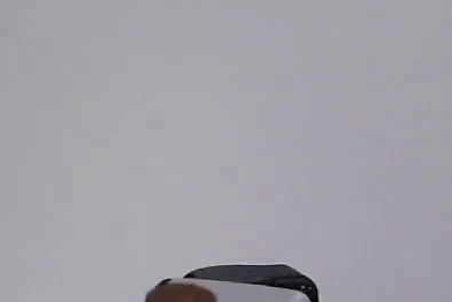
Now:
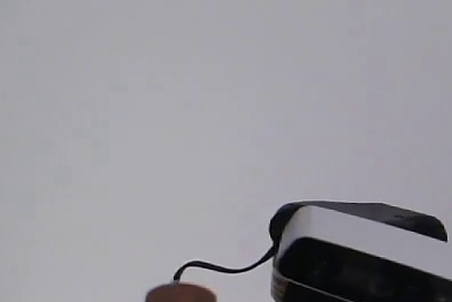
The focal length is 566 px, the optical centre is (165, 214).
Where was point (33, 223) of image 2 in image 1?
[32, 256]
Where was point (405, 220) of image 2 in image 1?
moved
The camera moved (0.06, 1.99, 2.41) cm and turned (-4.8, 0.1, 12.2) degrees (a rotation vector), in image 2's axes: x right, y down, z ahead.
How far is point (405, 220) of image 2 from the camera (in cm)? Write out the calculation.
Same point in image 1: it moved, so can't triangulate
Depth by eye ≈ 21.3 cm
